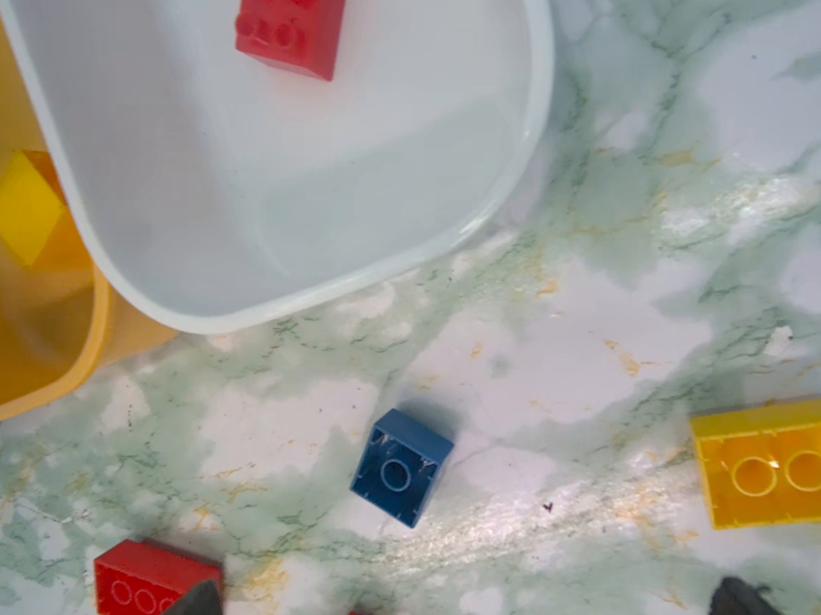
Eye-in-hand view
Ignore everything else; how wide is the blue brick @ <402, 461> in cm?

I'd estimate 3.3 centimetres.

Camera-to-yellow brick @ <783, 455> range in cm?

That's 16.3 centimetres.

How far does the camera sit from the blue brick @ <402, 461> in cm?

I'd say 20.2 centimetres.

